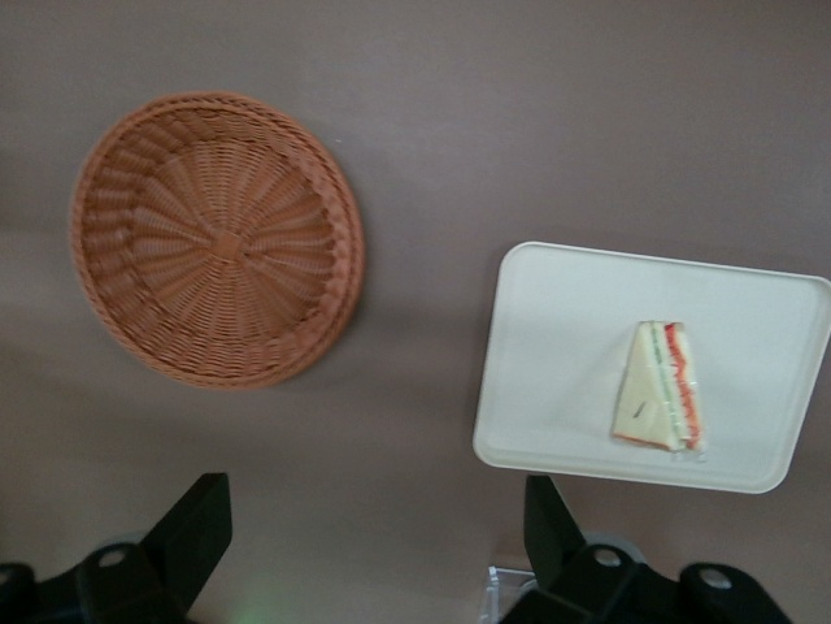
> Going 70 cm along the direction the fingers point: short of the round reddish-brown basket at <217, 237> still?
No.
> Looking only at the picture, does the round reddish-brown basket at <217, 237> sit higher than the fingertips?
Yes.
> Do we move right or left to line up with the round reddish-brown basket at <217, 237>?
I'm going with left.
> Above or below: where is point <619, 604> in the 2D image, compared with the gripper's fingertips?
Point <619, 604> appears below the gripper's fingertips in the 2D image.
